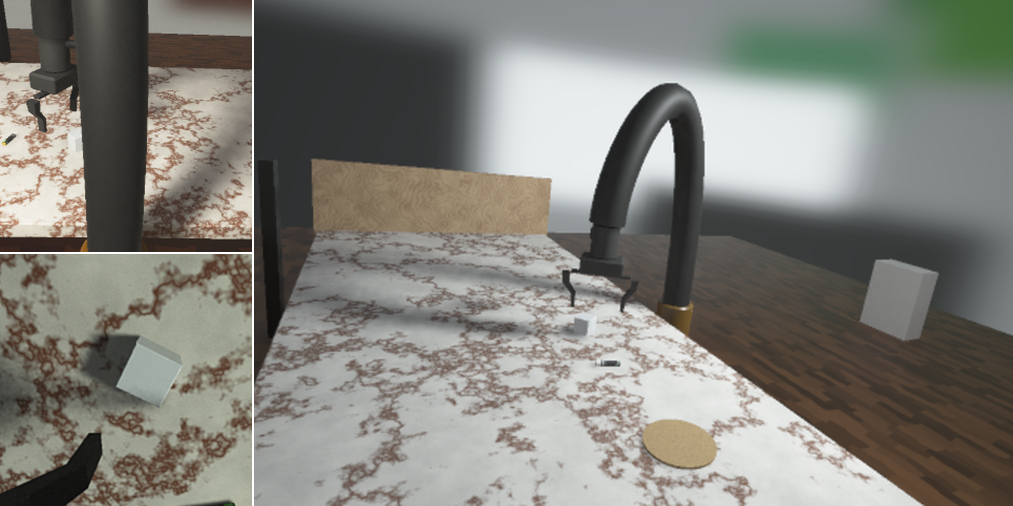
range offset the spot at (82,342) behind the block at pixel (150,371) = 0.036 m
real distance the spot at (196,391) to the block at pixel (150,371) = 0.054 m
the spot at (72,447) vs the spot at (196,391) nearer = the spot at (196,391)
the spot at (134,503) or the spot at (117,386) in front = the spot at (117,386)
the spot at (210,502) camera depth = 0.222 m
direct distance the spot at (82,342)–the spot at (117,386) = 0.052 m
